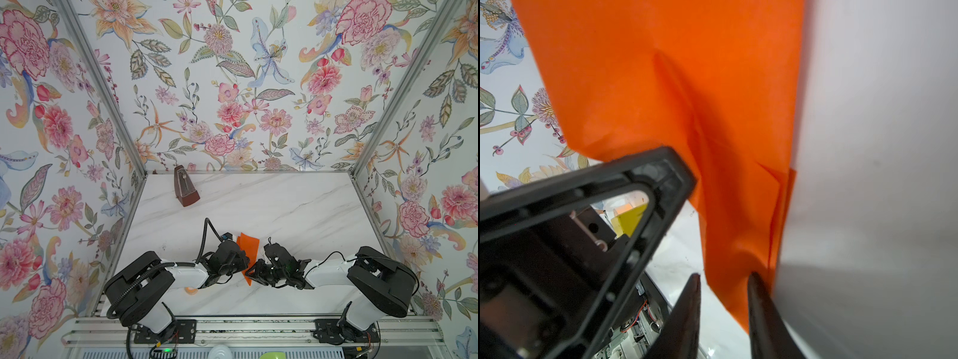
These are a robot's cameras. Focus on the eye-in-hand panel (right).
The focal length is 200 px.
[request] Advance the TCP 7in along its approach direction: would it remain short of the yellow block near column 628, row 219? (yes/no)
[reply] No.
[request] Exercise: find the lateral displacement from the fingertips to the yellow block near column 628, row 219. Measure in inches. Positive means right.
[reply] -3.3
